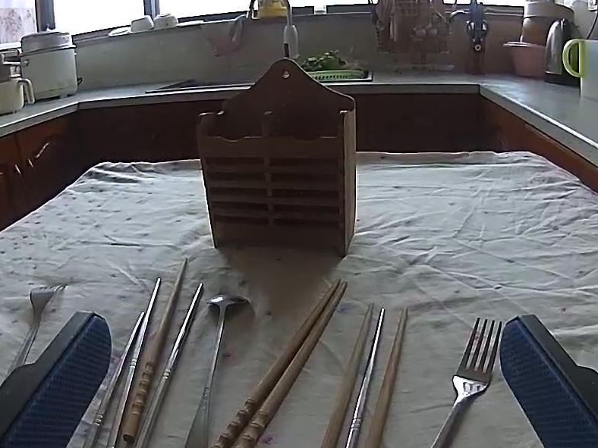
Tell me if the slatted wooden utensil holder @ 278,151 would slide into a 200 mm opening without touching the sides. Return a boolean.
True
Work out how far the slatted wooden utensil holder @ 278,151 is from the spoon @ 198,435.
Approx. 0.270 m
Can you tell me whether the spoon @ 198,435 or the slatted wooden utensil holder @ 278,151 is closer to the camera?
The spoon
